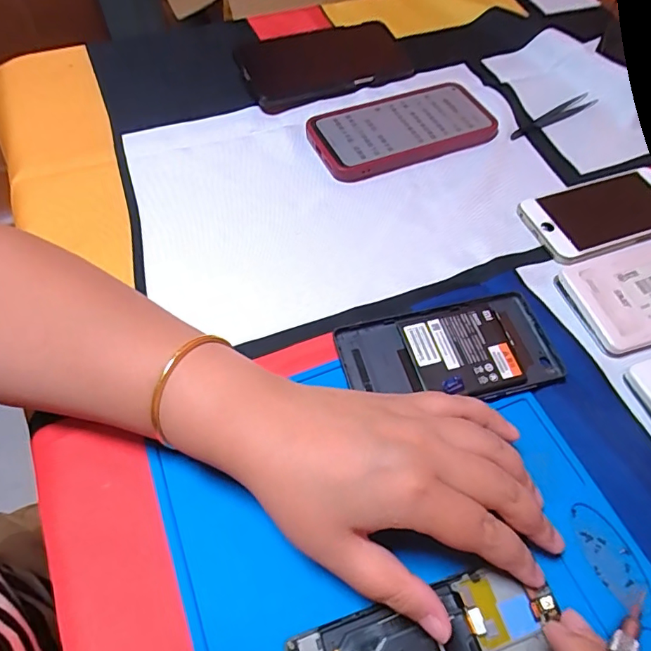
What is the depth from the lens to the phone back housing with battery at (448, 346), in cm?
31.5
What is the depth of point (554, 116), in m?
0.46
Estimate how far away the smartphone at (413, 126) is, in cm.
43.5
